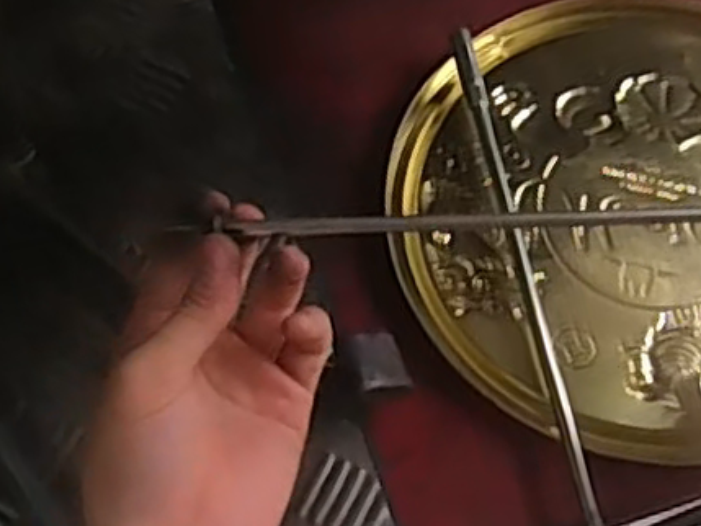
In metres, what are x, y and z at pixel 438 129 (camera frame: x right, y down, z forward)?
(0.047, -0.071, 0.560)

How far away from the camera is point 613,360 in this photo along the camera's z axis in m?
0.501

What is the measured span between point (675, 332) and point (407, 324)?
0.129 m

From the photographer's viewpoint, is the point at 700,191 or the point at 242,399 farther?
the point at 700,191

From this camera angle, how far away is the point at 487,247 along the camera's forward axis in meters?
0.532

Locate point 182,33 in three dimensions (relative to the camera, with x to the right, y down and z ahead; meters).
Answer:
(-0.097, -0.131, 0.595)

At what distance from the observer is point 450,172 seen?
0.548 meters

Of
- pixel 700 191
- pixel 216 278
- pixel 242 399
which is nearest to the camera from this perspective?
pixel 216 278

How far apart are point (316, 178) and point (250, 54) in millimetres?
89

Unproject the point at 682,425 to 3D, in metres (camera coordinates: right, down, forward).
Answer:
(0.153, 0.075, 0.487)

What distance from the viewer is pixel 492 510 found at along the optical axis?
481mm

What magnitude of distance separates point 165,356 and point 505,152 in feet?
0.868

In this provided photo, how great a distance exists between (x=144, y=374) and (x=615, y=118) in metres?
0.320

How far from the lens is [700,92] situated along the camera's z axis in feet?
1.849

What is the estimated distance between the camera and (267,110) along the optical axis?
0.568 m

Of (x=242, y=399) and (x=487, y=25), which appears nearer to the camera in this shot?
(x=242, y=399)

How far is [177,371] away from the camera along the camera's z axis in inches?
13.62

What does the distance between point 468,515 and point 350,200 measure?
167mm

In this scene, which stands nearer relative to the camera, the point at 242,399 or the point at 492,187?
the point at 242,399

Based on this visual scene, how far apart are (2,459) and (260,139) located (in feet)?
0.694

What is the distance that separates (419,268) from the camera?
1.731ft

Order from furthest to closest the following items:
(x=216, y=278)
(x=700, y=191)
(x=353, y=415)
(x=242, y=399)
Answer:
(x=700, y=191) > (x=353, y=415) > (x=242, y=399) > (x=216, y=278)

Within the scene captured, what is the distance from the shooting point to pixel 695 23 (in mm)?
583
